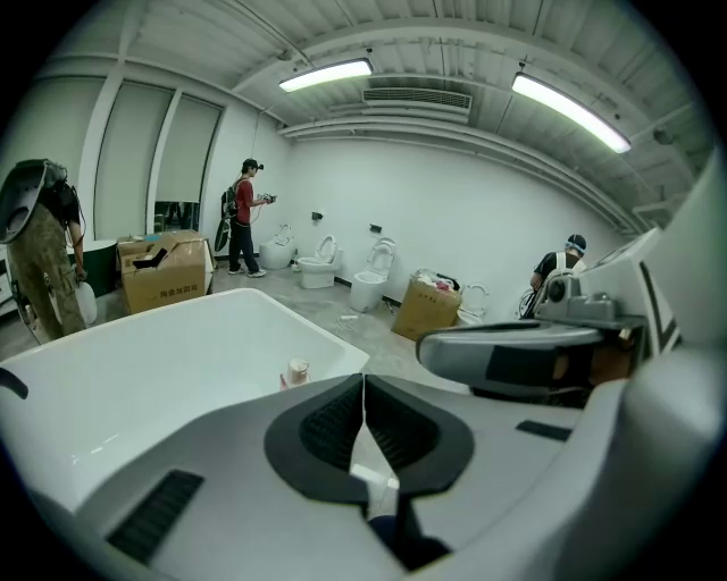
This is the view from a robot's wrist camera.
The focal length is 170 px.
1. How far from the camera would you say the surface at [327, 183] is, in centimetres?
About 277.7 cm.
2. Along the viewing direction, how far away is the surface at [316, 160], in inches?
108.4 in from the camera.
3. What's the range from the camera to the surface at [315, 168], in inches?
Looks like 110.4 in.
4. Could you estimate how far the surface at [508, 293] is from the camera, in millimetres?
Estimated at 2065 mm.
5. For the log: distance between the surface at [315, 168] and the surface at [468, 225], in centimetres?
Roughly 285.9 cm.
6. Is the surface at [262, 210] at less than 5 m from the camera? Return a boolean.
true
